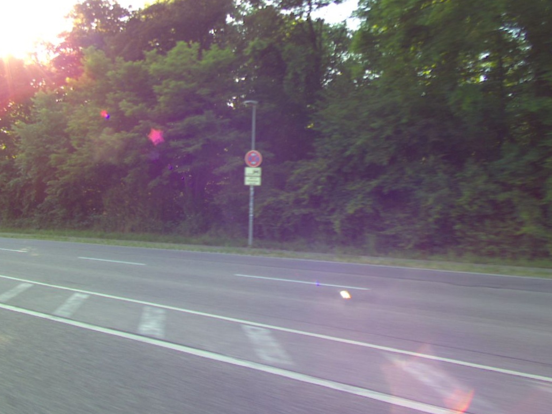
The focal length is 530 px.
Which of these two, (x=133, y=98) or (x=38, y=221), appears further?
(x=38, y=221)

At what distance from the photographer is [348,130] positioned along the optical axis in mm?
18749

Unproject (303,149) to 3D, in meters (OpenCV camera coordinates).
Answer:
(1.10, -2.30, 22.35)

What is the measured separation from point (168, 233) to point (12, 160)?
57.6 ft

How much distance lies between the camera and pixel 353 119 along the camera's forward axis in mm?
19338

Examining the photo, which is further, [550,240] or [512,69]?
[512,69]

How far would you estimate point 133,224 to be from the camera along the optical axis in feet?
87.1

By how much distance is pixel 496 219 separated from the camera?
54.3 ft

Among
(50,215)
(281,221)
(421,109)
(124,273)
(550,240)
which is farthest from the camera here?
(50,215)

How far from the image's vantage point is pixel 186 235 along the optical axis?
23760mm

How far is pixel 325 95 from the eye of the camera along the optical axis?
20213 mm

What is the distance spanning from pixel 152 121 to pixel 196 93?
229 centimetres

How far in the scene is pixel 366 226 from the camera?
1882 centimetres

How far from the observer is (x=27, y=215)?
106ft

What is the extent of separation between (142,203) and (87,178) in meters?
4.27

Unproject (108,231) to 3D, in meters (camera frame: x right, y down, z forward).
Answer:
(-8.76, 1.25, 27.24)

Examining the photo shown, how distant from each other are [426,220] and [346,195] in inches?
108

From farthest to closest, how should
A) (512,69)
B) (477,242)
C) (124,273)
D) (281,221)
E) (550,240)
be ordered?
(512,69) > (281,221) > (477,242) > (550,240) > (124,273)

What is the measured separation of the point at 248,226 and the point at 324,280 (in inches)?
469

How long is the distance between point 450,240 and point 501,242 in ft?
4.64

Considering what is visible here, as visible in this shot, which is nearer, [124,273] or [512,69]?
[124,273]

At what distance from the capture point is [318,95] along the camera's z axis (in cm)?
2336

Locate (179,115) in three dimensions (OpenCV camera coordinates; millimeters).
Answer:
(-4054, -3728, 21966)
